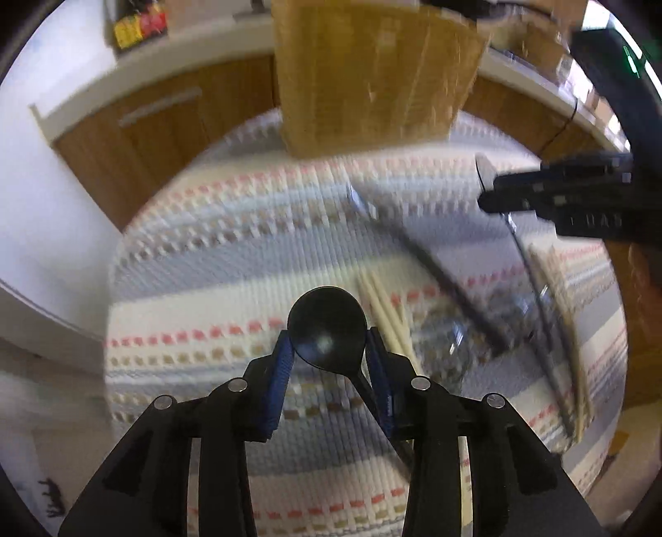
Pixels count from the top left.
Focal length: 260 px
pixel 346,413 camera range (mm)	127
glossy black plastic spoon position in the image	326,332
